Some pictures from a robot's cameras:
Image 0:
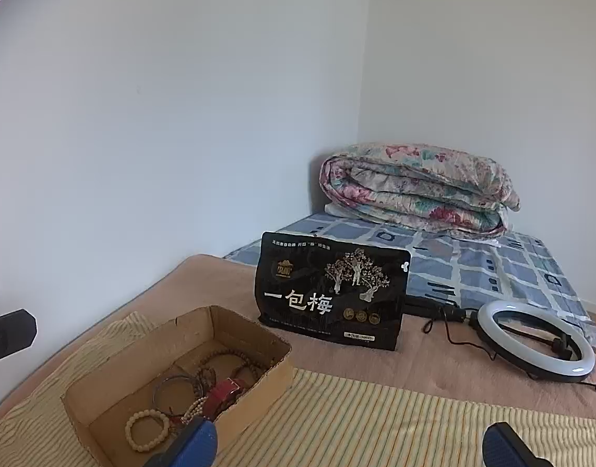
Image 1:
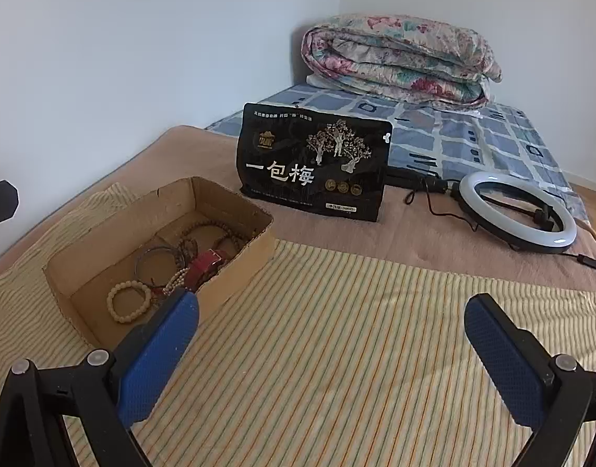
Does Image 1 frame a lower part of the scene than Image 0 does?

yes

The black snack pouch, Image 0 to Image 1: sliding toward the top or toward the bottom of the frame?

toward the top

